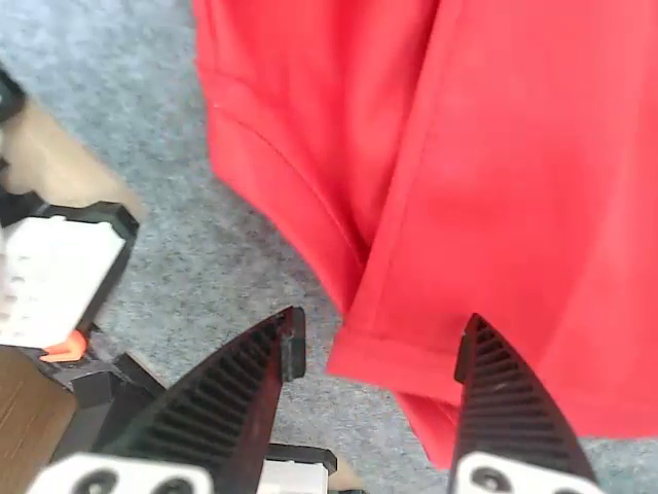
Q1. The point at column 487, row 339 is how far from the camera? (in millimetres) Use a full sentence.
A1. The point at column 487, row 339 appears at a camera distance of 121 mm.

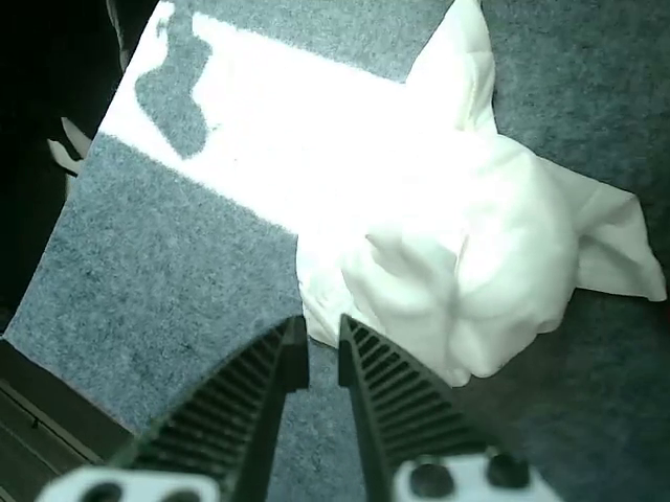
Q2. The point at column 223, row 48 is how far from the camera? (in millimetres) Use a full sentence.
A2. The point at column 223, row 48 appears at a camera distance of 362 mm.

